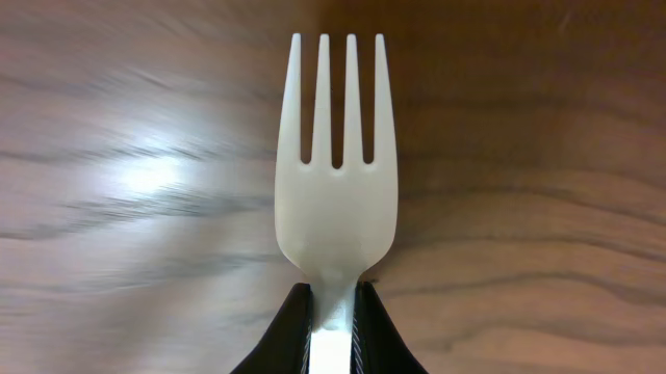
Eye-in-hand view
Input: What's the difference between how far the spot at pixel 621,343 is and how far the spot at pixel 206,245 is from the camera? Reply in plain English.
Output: 1.1 inches farther.
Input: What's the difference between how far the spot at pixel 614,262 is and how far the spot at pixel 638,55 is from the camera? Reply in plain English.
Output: 1.2 inches farther.
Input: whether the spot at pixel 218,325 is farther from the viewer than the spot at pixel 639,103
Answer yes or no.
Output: Yes.
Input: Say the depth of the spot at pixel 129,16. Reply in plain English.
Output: That's 2.6 inches.
